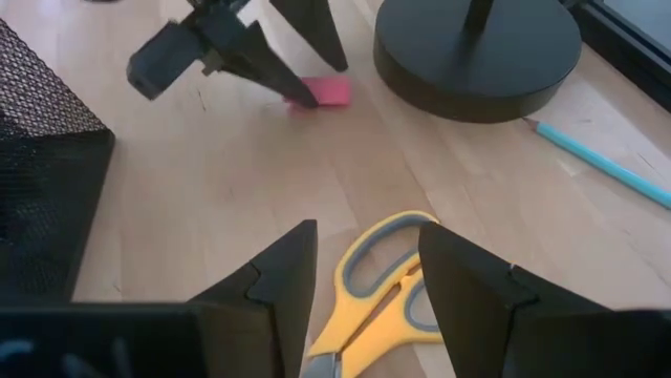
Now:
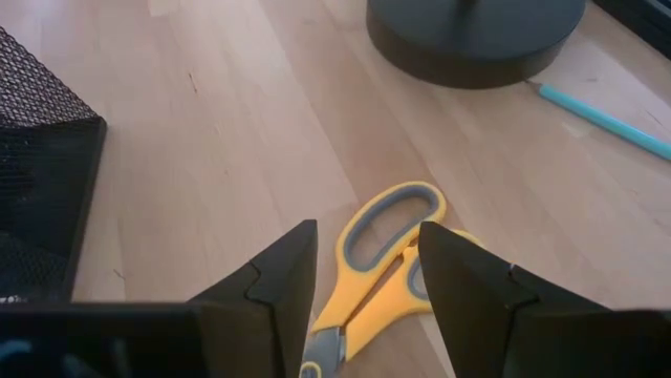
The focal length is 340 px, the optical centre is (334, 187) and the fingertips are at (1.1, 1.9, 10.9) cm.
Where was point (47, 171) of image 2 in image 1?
[54, 179]
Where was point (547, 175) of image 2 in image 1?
[542, 211]
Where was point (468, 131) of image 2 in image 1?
[466, 163]
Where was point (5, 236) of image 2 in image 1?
[10, 245]
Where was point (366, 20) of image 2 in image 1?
[373, 53]
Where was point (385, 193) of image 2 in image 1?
[385, 221]
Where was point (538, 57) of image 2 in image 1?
[536, 95]
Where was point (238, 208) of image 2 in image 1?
[240, 227]
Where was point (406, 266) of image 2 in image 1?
[403, 294]
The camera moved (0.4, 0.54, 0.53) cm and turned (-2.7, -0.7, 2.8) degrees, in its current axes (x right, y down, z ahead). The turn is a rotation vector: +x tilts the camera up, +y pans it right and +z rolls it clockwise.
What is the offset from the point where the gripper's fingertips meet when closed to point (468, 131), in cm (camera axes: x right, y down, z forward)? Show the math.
Same point in image 1: (466, 163)
Lens distortion: small
With the camera's turn undone = (466, 163) rotated by (2.7, 0.7, -2.8) degrees = (470, 140)
Parallax in y = 140 - 131 = 9 px, too small to triangulate
Depth ≈ 21.8 cm
Right of the camera = (x - centre x) × depth / focal length = (468 - 334) × 21.8 / 340 = 8.6 cm
Down from the camera = (y - centre y) × depth / focal length = (131 - 187) × 21.8 / 340 = -3.6 cm
Offset = (right, down, depth) - fingertips = (8.6, -3.6, 21.8) - (1.1, 1.9, 10.9) = (7.5, -5.5, 10.9) cm
Between the fingers? no
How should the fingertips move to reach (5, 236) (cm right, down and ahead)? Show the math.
Same point in image 1: (10, 245)
Lens distortion: small
With the camera's turn undone = (10, 245) rotated by (2.7, 0.7, -2.8) degrees = (23, 243)
Parallax in x = 23 - 5 = 18 px
Pixels from centre = 23 - 334 = -311 px
Depth = (focal length × move right - pixels from centre × move ahead) / parallax = (340 × 0.4 - (-311) × 0.53) / 18 = (136 - (-164.83)) / 18 = 300.83 / 18 = 16.7 cm
Right of the camera ≈ -16.4 cm
Down from the camera ≈ 2.5 cm
Offset = (right, down, depth) - fingertips = (-16.4, 2.5, 16.7) - (1.1, 1.9, 10.9) = (-17.5, 0.6, 5.8) cm
Between the fingers? no
